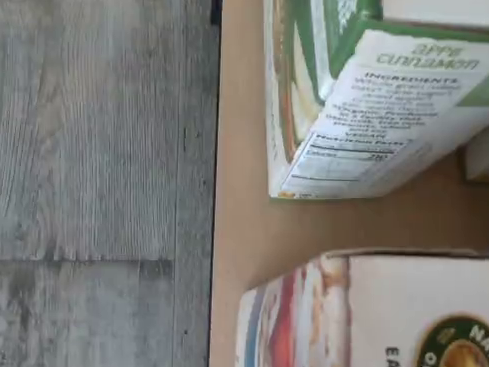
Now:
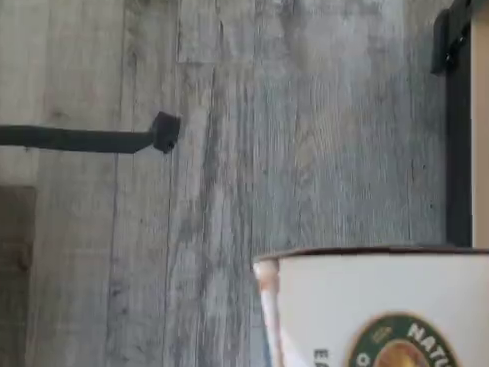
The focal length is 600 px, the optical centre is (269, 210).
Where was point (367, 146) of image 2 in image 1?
[129, 109]
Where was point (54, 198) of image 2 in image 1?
out of view
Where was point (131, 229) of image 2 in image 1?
out of view
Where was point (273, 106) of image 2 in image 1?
[12, 58]
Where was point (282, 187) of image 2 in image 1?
[16, 158]
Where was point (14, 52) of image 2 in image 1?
out of view
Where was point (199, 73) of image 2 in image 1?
out of view
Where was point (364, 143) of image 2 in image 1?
[126, 105]
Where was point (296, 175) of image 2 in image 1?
[36, 143]
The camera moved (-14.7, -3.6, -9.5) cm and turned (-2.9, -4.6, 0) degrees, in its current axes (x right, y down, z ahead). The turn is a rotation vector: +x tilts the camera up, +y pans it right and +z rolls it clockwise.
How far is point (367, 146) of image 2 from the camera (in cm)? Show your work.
Match in image 1: (129, 109)
Lens distortion: small
With the camera's turn undone = (129, 109) rotated by (2.9, 4.6, 0) degrees = (178, 79)
Shift in x = 178 - 367 = -189 px
Pixels from centre = 178 - 269 = -91 px
Depth = (focal length × move right - pixels from centre × move ahead) / shift = (600 × (-14.7) - (-91) × (-9.5)) / (-189) = (-8820 - 864.5) / (-189) = -9684.5 / (-189) = 51.2 cm
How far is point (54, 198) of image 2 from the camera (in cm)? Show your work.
Match in image 1: out of view, so can't triangulate
Estimated depth ≈ 51.5 cm
